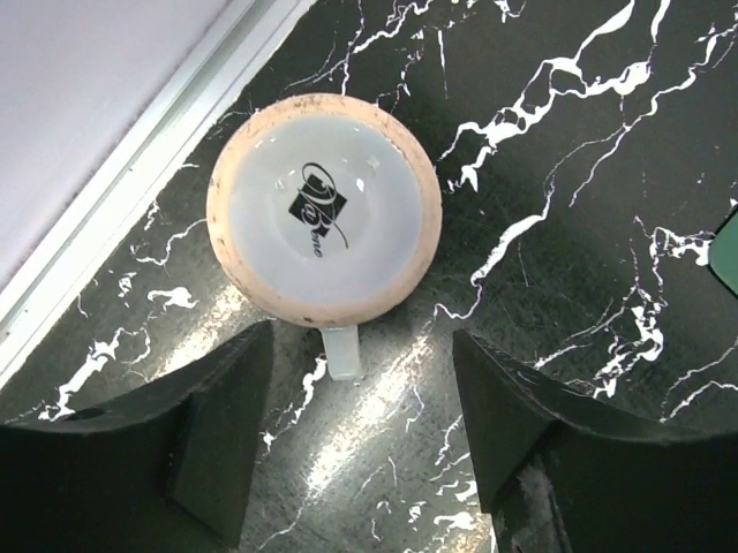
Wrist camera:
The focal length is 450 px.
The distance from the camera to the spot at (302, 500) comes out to 0.234 m.
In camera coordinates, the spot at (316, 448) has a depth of 0.232 m.
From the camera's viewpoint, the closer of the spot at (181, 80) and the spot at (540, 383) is the spot at (540, 383).
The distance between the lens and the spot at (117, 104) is 0.200 m.
